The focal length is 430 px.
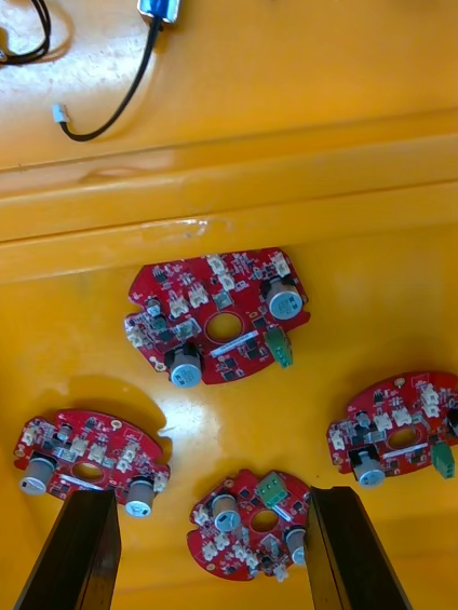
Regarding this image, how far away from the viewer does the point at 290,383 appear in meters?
0.250

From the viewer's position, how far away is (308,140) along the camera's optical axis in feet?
0.548

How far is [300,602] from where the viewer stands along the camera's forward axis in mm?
309

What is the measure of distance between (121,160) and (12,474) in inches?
8.22

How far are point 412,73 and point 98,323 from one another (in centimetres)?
19.3

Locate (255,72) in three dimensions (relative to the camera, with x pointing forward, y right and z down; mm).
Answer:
(185, 12, -102)

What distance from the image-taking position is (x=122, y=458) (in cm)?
24.5

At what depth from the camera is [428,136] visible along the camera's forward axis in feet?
0.457

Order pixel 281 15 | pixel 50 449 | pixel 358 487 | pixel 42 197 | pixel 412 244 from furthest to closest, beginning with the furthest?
pixel 358 487, pixel 50 449, pixel 412 244, pixel 281 15, pixel 42 197

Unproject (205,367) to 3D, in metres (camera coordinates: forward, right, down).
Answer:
(0.236, -0.013, 0.035)

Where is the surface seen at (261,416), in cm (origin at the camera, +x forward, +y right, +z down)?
(25.9, 2.0, 6.8)

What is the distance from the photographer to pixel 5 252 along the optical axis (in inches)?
5.68

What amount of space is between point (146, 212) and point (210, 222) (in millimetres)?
22

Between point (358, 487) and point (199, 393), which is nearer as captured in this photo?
point (199, 393)

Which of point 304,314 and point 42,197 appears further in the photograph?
point 304,314

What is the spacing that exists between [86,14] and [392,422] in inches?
10.12

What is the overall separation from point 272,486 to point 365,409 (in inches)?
3.11

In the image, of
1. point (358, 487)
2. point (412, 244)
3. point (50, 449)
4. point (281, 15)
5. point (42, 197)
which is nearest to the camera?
point (42, 197)

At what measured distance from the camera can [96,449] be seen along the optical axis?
24.2 centimetres

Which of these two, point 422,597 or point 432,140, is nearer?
point 432,140

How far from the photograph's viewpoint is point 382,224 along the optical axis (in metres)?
0.149

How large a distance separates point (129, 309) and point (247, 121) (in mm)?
111

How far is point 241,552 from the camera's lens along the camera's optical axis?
28.0 centimetres
